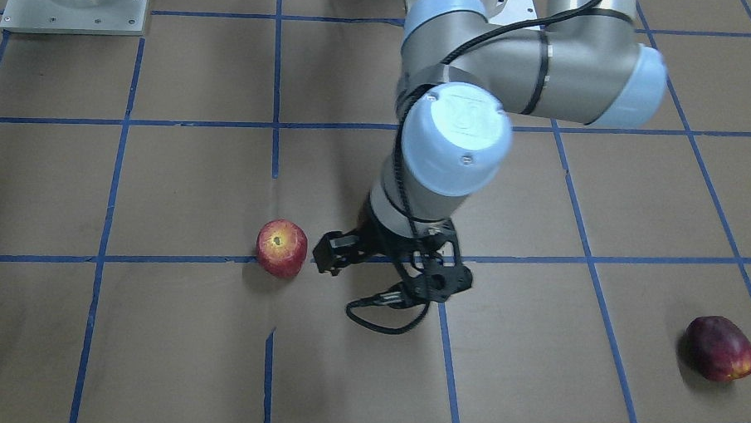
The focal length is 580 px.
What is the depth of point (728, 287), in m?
0.862
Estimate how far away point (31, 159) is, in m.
0.917
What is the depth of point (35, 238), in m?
0.857
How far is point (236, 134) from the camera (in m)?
0.959
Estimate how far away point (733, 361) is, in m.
0.741
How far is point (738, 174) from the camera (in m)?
0.965
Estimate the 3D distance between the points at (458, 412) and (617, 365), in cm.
23.8
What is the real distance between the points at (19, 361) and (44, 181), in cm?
27.4
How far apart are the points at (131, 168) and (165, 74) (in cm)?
19.6
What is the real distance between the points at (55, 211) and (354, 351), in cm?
49.2
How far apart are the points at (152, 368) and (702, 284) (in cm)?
80.8
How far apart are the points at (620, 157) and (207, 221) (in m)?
0.689
